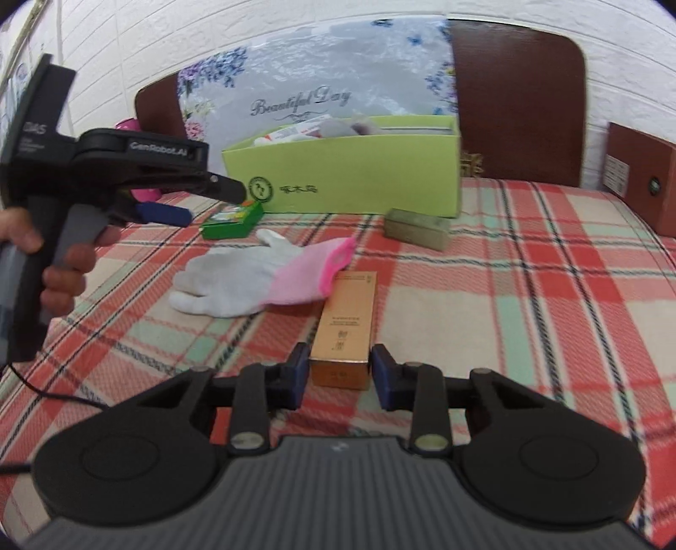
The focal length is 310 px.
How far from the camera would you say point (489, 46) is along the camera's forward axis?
31.6 cm

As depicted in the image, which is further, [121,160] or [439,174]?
[439,174]

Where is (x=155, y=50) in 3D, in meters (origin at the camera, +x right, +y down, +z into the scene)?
(-0.388, -0.473, 0.455)

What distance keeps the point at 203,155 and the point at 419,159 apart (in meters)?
0.206

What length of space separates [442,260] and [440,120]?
0.816 feet

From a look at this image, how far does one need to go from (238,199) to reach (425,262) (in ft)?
0.527

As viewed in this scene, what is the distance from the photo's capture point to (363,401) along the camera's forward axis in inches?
6.09

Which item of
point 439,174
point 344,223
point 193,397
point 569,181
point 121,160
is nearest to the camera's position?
point 193,397

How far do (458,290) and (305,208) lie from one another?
0.692ft

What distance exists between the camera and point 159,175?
16.0 cm

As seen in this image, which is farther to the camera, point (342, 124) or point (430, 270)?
point (342, 124)

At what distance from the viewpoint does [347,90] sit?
0.414 m

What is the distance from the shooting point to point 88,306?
0.877 feet

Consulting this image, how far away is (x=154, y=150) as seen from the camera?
5.64 inches

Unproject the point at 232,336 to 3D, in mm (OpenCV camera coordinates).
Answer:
(-74, 44, 210)

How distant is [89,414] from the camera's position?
0.150 metres

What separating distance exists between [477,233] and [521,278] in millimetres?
77

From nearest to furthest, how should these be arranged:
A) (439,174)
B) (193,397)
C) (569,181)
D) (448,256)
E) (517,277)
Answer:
(193,397) < (517,277) < (448,256) < (439,174) < (569,181)

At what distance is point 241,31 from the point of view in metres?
0.410

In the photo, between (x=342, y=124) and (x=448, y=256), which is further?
(x=342, y=124)

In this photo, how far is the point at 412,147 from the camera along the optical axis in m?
0.282

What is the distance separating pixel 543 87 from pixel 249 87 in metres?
0.463

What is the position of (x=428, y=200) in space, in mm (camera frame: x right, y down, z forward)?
(93, -76, 312)
